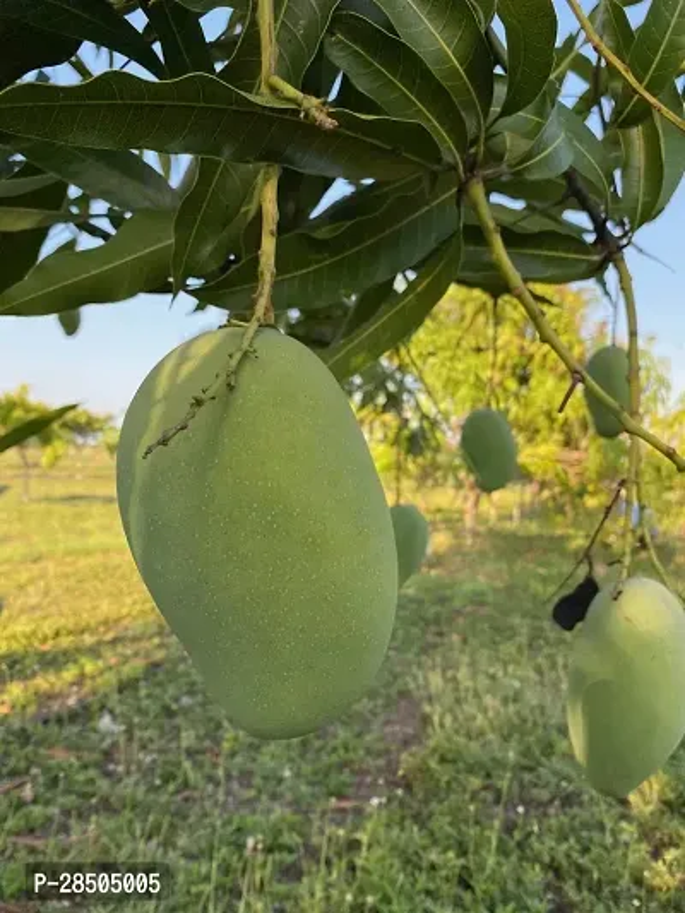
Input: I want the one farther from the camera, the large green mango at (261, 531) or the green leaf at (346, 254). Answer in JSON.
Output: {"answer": "green leaf"}
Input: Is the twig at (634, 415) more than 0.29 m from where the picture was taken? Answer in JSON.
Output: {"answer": true}
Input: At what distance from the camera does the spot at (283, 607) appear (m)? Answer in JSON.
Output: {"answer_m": 0.491}
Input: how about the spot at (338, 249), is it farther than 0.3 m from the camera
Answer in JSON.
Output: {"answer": true}
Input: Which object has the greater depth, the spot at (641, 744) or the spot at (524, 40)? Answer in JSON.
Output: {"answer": "spot at (641, 744)"}
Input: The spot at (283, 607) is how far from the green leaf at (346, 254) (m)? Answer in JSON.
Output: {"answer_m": 0.222}
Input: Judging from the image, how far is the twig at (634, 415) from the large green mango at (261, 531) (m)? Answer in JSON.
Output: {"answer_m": 0.233}
